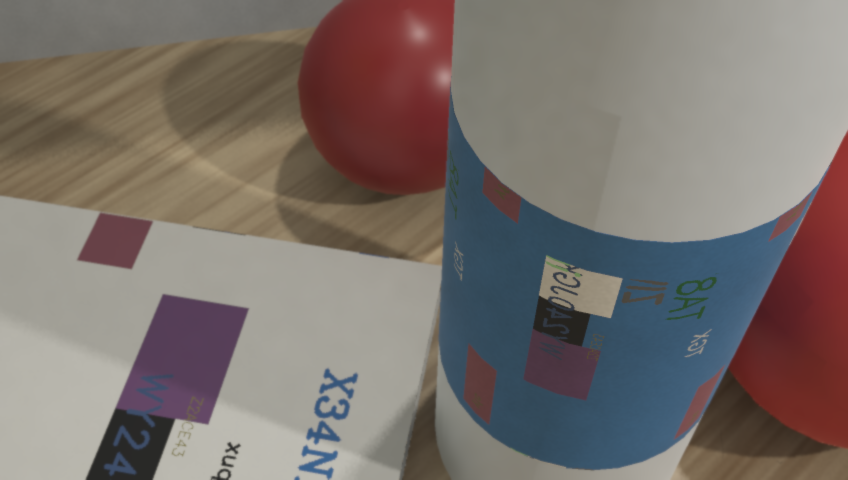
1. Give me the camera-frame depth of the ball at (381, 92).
24.9 cm
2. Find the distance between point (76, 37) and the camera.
32.1 cm
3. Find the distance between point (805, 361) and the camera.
20.7 cm
